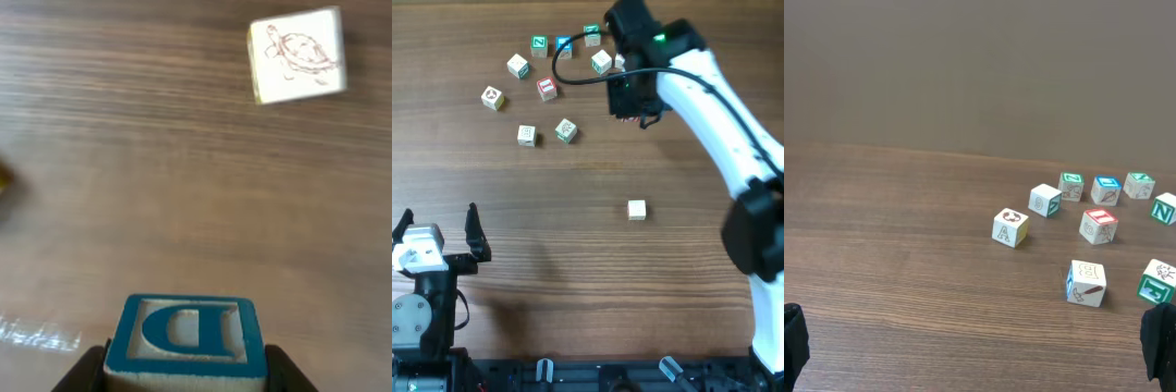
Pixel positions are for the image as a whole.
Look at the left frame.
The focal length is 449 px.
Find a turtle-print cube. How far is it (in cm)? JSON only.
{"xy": [297, 57], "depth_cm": 17.3}
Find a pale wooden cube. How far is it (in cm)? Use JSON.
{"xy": [187, 356], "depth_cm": 7.9}
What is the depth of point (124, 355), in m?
0.08
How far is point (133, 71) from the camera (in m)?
0.21
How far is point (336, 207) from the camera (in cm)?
21.1
